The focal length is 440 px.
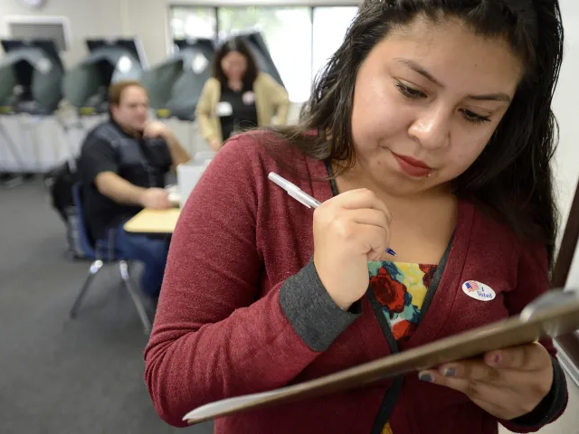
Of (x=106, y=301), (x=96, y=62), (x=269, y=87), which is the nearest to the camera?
(x=106, y=301)

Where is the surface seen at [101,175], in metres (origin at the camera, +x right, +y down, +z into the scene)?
(-0.93, -0.21, 2.23)

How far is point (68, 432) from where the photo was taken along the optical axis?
5.87 ft

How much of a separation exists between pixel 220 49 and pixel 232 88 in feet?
0.96

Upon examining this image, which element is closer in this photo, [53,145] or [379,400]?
[379,400]

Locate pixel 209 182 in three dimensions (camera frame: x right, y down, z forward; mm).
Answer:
(-117, -51, 651)

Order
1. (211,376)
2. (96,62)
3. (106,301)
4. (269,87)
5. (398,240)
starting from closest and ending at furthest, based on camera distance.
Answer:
1. (211,376)
2. (398,240)
3. (106,301)
4. (269,87)
5. (96,62)

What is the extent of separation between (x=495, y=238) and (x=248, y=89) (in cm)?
297

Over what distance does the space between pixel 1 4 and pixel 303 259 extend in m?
6.01

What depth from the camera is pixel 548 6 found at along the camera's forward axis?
0.60m

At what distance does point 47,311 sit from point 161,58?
3.70 metres

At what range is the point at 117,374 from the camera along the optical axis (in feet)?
6.89

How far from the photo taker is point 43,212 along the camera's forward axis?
4.26 metres

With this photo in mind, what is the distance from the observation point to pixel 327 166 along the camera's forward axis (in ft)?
2.32

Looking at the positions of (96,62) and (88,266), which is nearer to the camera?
(88,266)

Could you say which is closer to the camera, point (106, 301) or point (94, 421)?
point (94, 421)

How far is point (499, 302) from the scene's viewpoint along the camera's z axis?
0.69m

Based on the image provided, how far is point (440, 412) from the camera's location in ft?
2.30

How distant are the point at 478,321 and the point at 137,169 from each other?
2151 millimetres

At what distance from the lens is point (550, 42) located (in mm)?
630

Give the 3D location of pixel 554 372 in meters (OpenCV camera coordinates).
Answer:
(0.40, 0.24, 0.65)

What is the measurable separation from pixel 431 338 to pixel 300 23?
5.01 metres

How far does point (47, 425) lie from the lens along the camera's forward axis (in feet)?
5.96
